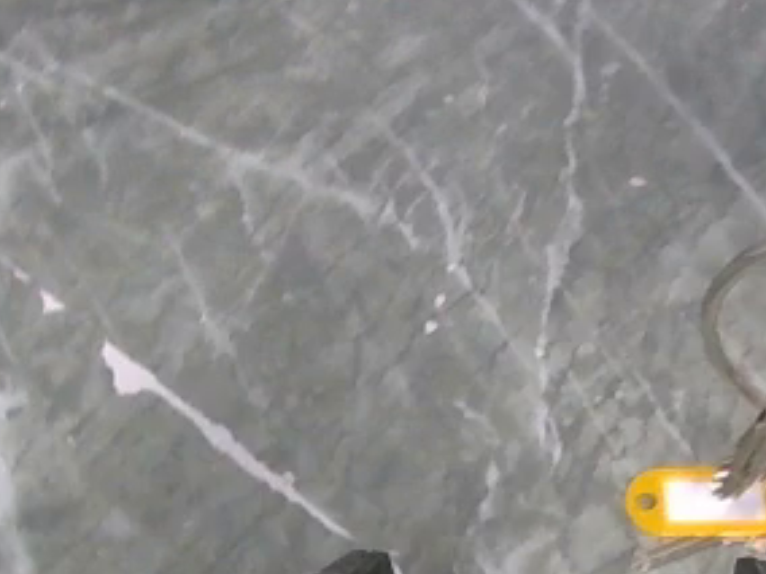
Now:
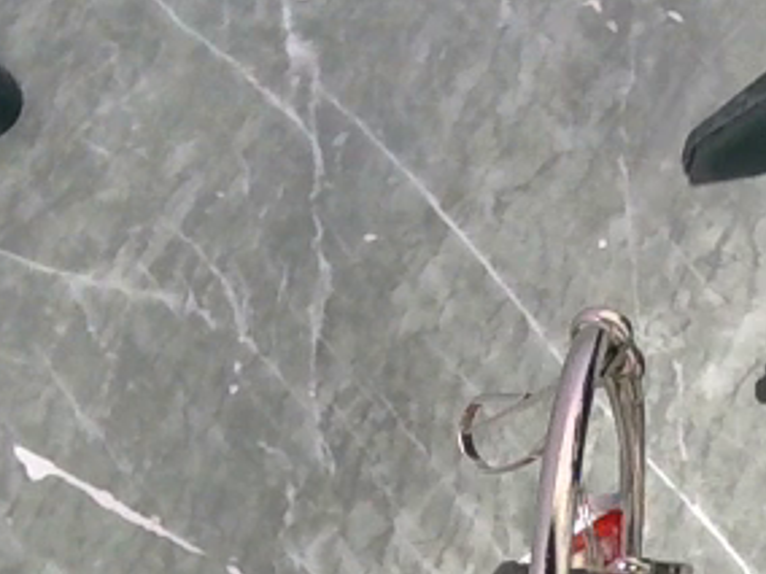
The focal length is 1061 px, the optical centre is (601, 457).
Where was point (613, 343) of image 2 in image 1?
moved
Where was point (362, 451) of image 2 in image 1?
[602, 438]
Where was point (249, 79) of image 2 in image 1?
out of view
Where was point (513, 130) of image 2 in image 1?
out of view
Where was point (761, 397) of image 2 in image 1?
moved
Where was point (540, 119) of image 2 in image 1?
out of view
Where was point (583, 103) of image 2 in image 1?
out of view
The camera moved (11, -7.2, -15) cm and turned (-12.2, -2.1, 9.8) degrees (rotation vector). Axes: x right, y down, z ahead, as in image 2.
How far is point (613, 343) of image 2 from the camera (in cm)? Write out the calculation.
Same point in image 1: it moved, so can't triangulate
Depth ≈ 15.4 cm
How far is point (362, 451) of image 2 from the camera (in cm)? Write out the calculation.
Same point in image 1: (602, 438)
Lens distortion: small
Corrected for the turn = (602, 438) rotated by (12.2, 2.1, -9.8) degrees = (618, 205)
Parallax in x = 618 - 362 = 256 px
Pixels from centre = 618 - 601 = 17 px
Depth = (focal length × move right - pixels from centre × move ahead) / parallax = (1061 × 11 - 17 × (-15)) / 256 = (11671 - (-255)) / 256 = 11926 / 256 = 46.6 cm
